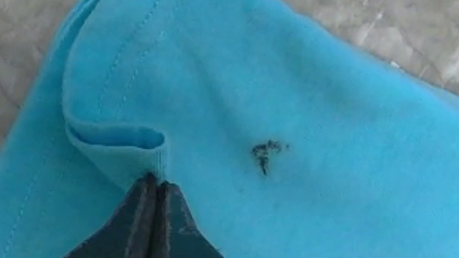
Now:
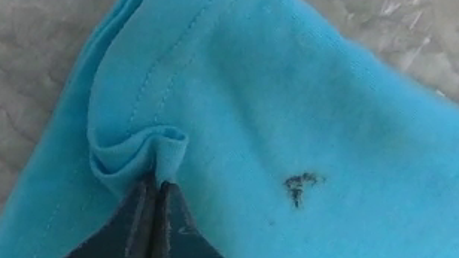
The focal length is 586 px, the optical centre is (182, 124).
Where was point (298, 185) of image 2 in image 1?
[264, 153]
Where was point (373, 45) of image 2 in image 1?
[331, 20]
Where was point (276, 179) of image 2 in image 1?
[243, 148]
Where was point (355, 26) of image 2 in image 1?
[313, 2]
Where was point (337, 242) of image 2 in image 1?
[308, 203]
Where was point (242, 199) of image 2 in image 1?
[218, 163]
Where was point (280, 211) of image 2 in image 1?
[249, 178]
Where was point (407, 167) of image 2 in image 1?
[369, 132]
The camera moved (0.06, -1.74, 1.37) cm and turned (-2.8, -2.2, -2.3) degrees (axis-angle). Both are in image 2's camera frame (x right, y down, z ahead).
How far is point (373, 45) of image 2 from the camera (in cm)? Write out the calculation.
Same point in image 1: (331, 20)
Lens distortion: small
Corrected for the turn = (331, 20) rotated by (2.8, 2.2, 2.3) degrees = (362, -4)
Disparity in y = -4 − 45 = -49 px
Pixels from centre = -4 − 124 = -128 px
Depth = (focal length × move down − pixels from centre × move ahead) / disparity = (586 × (-1.74) − (-128) × 1.37) / (-49) = (-1019.64 − (-175.36)) / (-49) = -844.28 / (-49) = 17.2 cm
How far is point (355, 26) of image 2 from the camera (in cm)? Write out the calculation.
Same point in image 1: (313, 2)
Lens distortion: small
Corrected for the turn = (313, 2) rotated by (2.8, 2.2, 2.3) degrees = (344, -24)
Disparity in y = -24 − 26 = -50 px
Pixels from centre = -24 − 124 = -148 px
Depth = (focal length × move down − pixels from centre × move ahead) / disparity = (586 × (-1.74) − (-148) × 1.37) / (-50) = (-1019.64 − (-202.76)) / (-50) = -816.88 / (-50) = 16.3 cm
